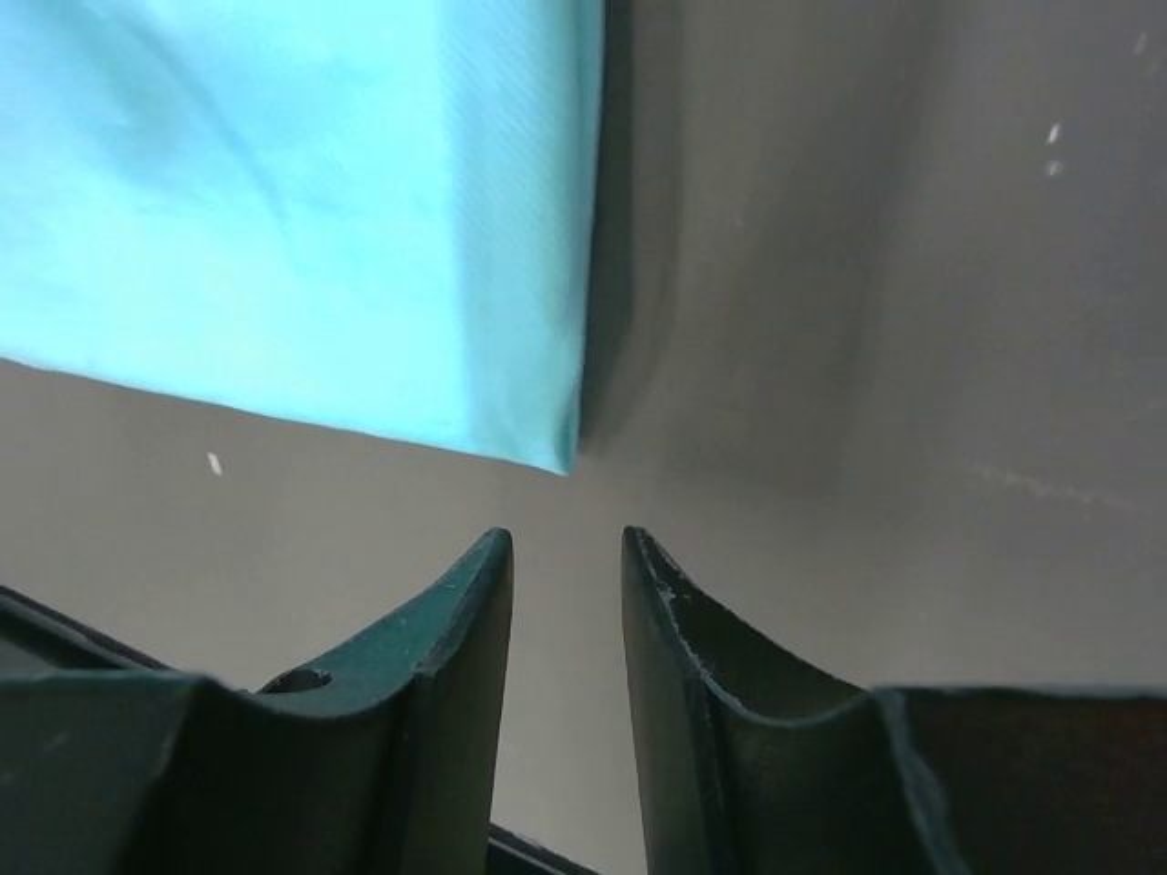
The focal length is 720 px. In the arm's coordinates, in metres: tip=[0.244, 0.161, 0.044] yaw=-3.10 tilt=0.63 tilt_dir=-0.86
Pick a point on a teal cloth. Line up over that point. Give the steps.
Teal cloth: at (310, 210)
Where the gripper would land: (622, 479)
Offset right in the picture ≈ -0.070 m
Offset up in the picture ≈ 0.062 m
Picture right, in the arm's axes = (cos(yaw), sin(yaw)) = (cos(-3.10), sin(-3.10)) = (-0.999, -0.042)
Picture up, in the arm's axes = (-sin(yaw), cos(yaw)) = (0.042, -0.999)
Move = offset right × picture right + offset up × picture up = -0.070 × (-0.999, -0.042) + 0.062 × (0.042, -0.999) = (0.073, -0.059) m
Goal = tip + move = (0.244, 0.161) + (0.073, -0.059) = (0.317, 0.102) m
Length of the move = √(0.073² + (-0.059)²) = 0.094 m
Lined up before moving (within 0.02 m)? 0.094 ≥ 0.02, so no
